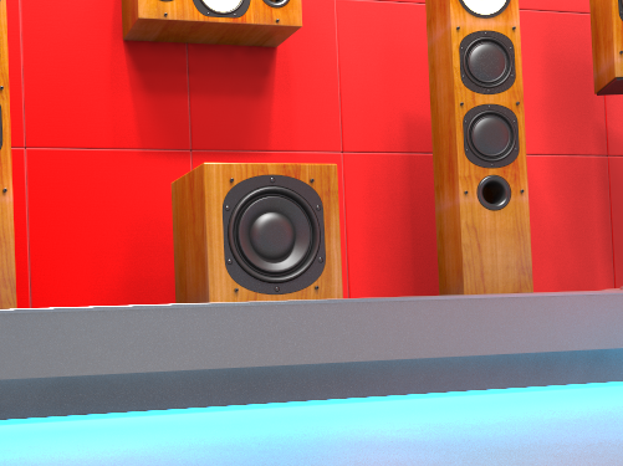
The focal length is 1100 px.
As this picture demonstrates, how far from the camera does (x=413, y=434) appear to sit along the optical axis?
1783 millimetres

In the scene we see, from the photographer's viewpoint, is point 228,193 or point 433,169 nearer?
point 228,193

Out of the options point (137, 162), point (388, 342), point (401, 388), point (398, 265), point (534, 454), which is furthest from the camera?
point (398, 265)

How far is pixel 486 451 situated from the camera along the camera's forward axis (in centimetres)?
149

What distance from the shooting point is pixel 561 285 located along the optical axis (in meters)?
3.80

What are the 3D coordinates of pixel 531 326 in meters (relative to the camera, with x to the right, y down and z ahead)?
(0.56, 0.24, 2.84)

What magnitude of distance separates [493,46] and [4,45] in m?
1.35

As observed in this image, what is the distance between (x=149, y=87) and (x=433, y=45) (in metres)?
0.86

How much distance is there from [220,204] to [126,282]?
64 cm

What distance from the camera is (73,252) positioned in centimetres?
322

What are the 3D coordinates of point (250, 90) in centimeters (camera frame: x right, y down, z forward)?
(-19, -45, 347)

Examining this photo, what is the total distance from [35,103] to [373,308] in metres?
1.24

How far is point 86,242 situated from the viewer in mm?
3239

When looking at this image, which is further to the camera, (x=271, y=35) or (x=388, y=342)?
(x=271, y=35)

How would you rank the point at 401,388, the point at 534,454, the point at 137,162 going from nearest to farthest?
the point at 534,454, the point at 401,388, the point at 137,162

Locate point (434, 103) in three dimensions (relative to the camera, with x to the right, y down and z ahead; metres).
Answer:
(0.36, -0.38, 3.33)

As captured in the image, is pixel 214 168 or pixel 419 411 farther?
pixel 214 168

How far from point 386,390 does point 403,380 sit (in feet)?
0.18

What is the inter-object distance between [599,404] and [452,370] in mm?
711

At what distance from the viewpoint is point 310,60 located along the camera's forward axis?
356 centimetres

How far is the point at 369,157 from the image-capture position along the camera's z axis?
11.8 ft

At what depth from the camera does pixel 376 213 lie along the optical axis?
11.8 ft

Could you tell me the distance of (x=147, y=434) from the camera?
1.98 metres
